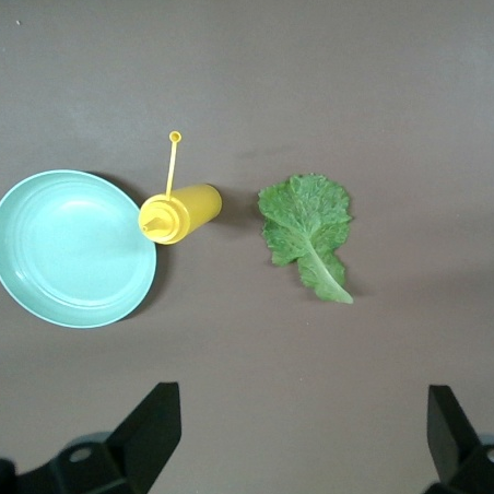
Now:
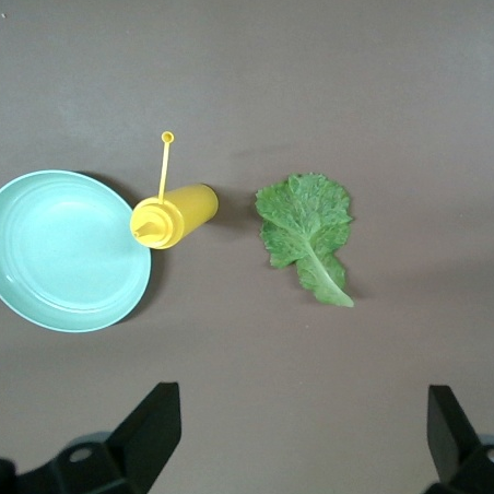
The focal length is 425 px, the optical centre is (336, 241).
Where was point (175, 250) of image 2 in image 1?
[179, 248]
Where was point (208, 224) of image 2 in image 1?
[212, 223]
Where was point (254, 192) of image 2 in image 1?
[256, 192]
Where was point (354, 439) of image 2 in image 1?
[354, 436]
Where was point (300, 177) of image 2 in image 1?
[301, 178]
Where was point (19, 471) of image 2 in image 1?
on the gripper
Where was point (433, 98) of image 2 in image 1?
[429, 102]
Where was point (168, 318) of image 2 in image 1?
[172, 315]
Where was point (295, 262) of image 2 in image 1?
[296, 260]
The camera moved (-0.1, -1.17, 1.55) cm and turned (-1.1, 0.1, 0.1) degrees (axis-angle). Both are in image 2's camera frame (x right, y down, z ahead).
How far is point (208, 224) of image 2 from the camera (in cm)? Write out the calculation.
In image 1: (212, 223)
Lens distortion: small
With the camera's turn undone = (212, 223) rotated by (1.1, -0.1, -0.1) degrees = (211, 215)
Shift in y = 215 - 224 = -9 px, too small to triangulate
Estimated depth ≈ 52.1 cm
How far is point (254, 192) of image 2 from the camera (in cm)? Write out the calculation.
In image 1: (256, 192)
Lens distortion: small
With the camera's turn undone = (256, 192) rotated by (1.1, -0.1, -0.1) degrees = (255, 184)
Shift in y = 184 - 192 = -8 px, too small to triangulate
Estimated depth ≈ 51.5 cm
